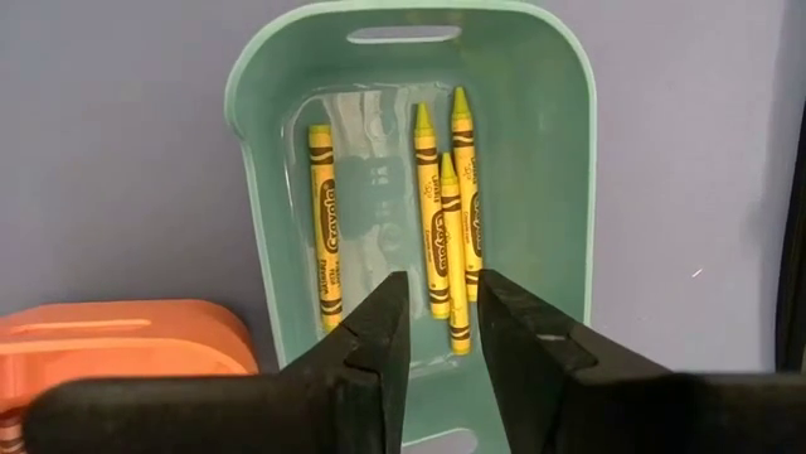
fingertip-to-yellow crayon at (448, 182) distance ... 7 cm.
